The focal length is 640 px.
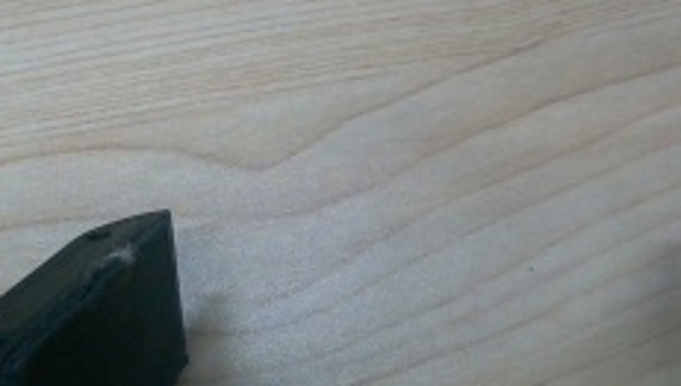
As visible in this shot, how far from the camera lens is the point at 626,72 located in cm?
13.8

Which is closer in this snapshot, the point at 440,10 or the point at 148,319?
the point at 148,319

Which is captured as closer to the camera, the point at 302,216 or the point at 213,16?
the point at 302,216

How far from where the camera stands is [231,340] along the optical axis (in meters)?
0.116

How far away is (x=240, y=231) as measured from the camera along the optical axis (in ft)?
0.411

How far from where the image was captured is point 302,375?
11.3 centimetres

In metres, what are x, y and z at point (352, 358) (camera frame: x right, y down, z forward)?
(0.002, 0.030, 0.114)

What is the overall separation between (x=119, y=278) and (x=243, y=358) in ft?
0.155

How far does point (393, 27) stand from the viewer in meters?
0.144

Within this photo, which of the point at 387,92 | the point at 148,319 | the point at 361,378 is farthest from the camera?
the point at 387,92

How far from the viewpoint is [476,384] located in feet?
0.366

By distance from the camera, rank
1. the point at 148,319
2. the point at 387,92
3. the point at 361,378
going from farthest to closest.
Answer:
1. the point at 387,92
2. the point at 361,378
3. the point at 148,319

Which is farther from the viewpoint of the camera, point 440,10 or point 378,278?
point 440,10

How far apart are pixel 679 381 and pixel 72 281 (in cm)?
10.2

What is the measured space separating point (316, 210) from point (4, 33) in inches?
3.05

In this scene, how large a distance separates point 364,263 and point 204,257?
0.099 ft

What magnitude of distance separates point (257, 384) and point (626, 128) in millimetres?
91

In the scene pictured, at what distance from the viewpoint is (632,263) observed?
12.0cm

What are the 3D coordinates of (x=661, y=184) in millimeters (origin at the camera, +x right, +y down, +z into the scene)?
(67, -2, 127)

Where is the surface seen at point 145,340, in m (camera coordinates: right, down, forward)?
(-0.023, 0.018, 0.078)

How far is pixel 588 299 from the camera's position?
0.118m

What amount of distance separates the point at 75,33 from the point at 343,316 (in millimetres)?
84

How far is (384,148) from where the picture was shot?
132 mm
